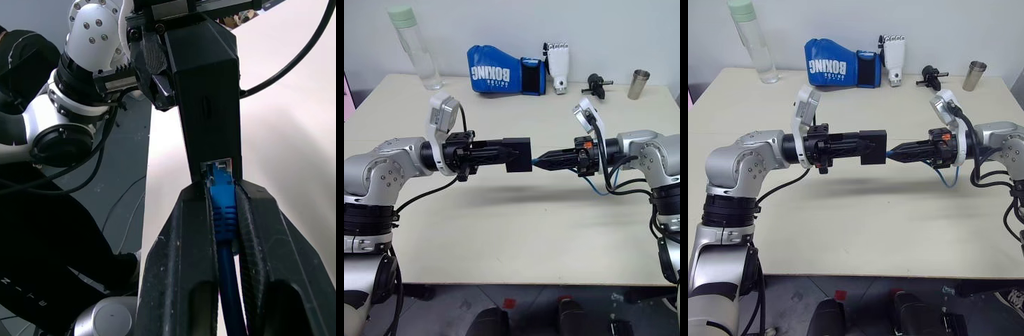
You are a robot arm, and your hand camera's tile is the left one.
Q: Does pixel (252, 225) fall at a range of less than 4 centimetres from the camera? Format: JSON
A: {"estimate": false}
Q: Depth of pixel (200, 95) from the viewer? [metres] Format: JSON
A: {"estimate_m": 0.090}
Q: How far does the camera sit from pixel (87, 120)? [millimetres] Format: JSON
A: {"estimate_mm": 305}
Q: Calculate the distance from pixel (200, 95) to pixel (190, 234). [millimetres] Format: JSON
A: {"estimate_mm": 45}
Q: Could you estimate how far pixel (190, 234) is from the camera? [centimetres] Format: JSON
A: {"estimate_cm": 6.4}
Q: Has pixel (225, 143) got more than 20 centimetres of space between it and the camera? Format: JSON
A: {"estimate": false}
